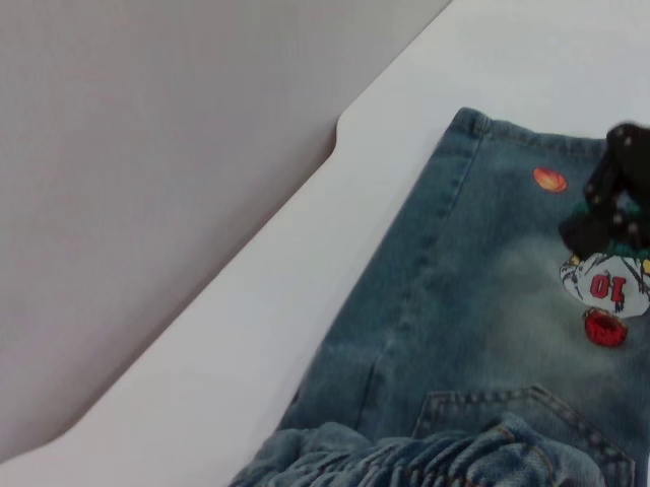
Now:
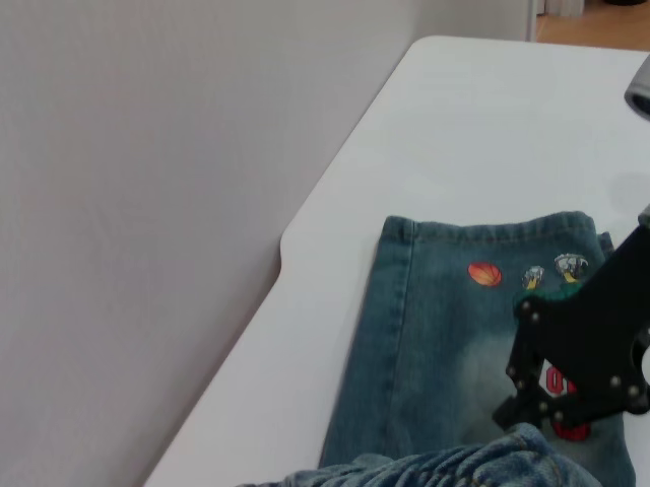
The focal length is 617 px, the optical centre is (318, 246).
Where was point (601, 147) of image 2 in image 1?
out of view
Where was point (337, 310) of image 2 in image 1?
[388, 185]
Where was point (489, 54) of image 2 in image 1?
out of view
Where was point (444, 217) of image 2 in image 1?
[519, 120]
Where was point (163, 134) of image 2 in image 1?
out of view
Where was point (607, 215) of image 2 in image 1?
out of view
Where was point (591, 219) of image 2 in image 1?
out of view
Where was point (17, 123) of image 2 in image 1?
out of view
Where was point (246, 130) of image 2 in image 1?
out of view
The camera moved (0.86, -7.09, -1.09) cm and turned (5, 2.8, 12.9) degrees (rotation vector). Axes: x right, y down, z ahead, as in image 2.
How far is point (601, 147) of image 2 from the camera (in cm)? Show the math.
Match in image 1: out of view, so can't triangulate
Depth ≈ 61.2 cm
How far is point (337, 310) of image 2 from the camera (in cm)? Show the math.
Match in image 1: (388, 185)
Lens distortion: small
Without the rotation = (388, 185) rotated by (-5, -2.8, -12.9) degrees = (348, 228)
Disparity in y = 228 − 310 = -82 px
Pixels from centre = 228 − 246 = -18 px
Depth = (focal length × move down − pixels from centre × move ahead) ÷ disparity = (617 × (-7.09) − (-18) × (-1.09)) ÷ (-82) = (-4374.53 − 19.62) ÷ (-82) = -4394.15 ÷ (-82) = 53.6 cm
